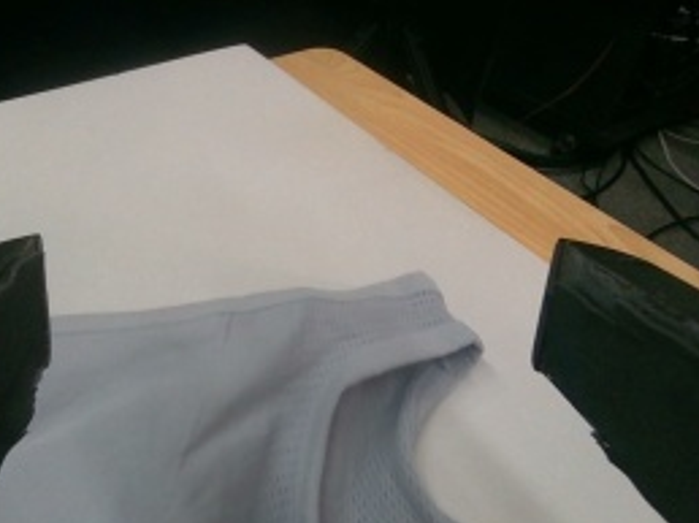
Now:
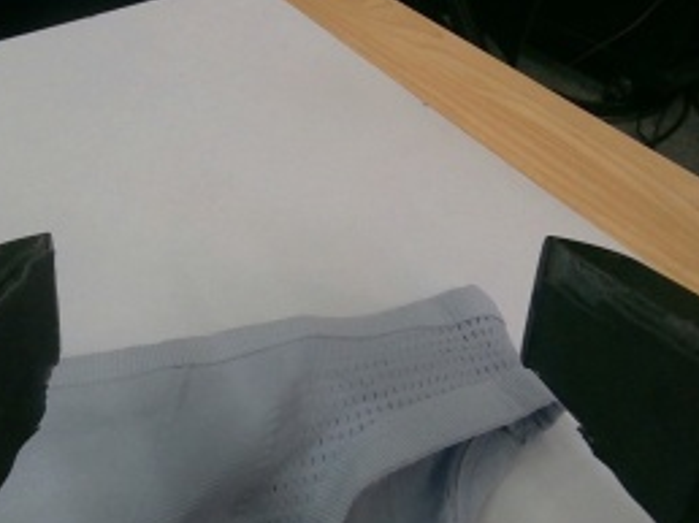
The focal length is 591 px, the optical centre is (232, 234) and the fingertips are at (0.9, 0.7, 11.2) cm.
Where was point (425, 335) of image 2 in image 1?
[385, 302]
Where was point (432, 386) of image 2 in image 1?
[390, 331]
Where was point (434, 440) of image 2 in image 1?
[393, 361]
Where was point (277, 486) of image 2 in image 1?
[290, 389]
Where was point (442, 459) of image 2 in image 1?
[402, 385]
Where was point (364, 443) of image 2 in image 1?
[347, 363]
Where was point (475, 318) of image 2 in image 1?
[422, 292]
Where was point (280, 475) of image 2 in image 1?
[292, 383]
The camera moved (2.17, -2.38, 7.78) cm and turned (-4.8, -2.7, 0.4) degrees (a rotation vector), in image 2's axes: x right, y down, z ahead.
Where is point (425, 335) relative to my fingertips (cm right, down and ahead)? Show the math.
In image 1: (385, 302)
Lens distortion: small
Without the rotation = (385, 302) rotated by (4.8, 2.7, -0.4) degrees = (414, 252)
Disparity in y = 252 - 335 = -83 px
Pixels from centre = 252 - 234 = 18 px
Depth = (focal length × move down - pixels from centre × move ahead) / disparity = (591 × (-2.38) - 18 × 7.78) / (-83) = (-1406.58 - 140.04) / (-83) = -1546.62 / (-83) = 18.6 cm
Right of the camera = (x - centre x) × depth / focal length = (425 - 232) × 18.6 / 591 = 6.1 cm
Down from the camera = (y - centre y) × depth / focal length = (335 - 234) × 18.6 / 591 = 3.2 cm
From the fingertips = (right, down, depth) - fingertips = (6.1, 3.2, 18.6) - (0.9, 0.7, 11.2) = (5.2, 2.5, 7.4) cm
Between the fingers? no
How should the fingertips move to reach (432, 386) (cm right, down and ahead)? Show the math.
In image 1: (390, 331)
Lens distortion: small
Without the rotation = (390, 331) rotated by (4.8, 2.7, -0.4) degrees = (419, 281)
Disparity in y = 281 - 386 = -105 px
Pixels from centre = 281 - 234 = 47 px
Depth = (focal length × move down - pixels from centre × move ahead) / disparity = (591 × (-2.38) - 47 × 7.78) / (-105) = (-1406.58 - 365.66) / (-105) = -1772.24 / (-105) = 16.9 cm
Right of the camera = (x - centre x) × depth / focal length = (432 - 232) × 16.9 / 591 = 5.7 cm
Down from the camera = (y - centre y) × depth / focal length = (386 - 234) × 16.9 / 591 = 4.3 cm
From the fingertips = (right, down, depth) - fingertips = (5.7, 4.3, 16.9) - (0.9, 0.7, 11.2) = (4.8, 3.6, 5.7) cm
Between the fingers? no
